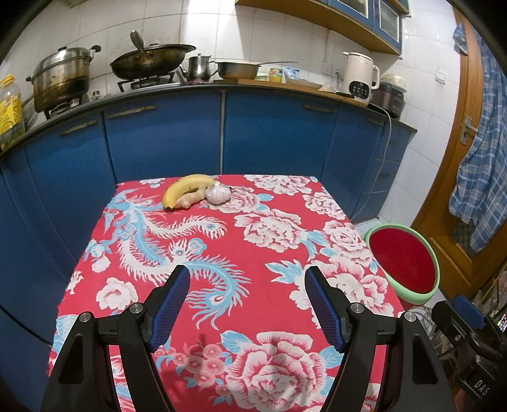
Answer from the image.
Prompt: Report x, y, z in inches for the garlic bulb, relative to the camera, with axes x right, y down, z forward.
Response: (-2.6, -1.9, 15.8)

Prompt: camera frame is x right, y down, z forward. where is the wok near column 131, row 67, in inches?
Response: (-16.5, -20.8, 17.5)

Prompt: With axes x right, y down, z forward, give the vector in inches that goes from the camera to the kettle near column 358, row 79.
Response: (21.7, -27.4, 27.2)

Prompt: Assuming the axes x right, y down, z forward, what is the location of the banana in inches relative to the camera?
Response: (-5.4, -3.0, 17.1)

